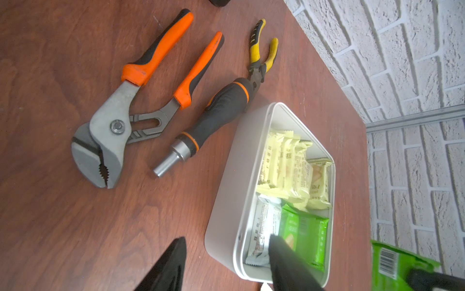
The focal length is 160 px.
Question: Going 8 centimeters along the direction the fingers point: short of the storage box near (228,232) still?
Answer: No

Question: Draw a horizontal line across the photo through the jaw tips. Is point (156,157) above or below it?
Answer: Above

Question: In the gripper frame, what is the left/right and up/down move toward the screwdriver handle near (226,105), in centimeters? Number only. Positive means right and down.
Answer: (-0.3, -4.6)

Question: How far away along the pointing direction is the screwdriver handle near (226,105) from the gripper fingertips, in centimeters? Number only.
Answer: 11.9

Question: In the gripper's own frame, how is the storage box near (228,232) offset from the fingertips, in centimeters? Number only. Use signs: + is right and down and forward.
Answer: (-0.1, 5.0, 4.3)

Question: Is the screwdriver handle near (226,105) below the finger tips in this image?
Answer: No

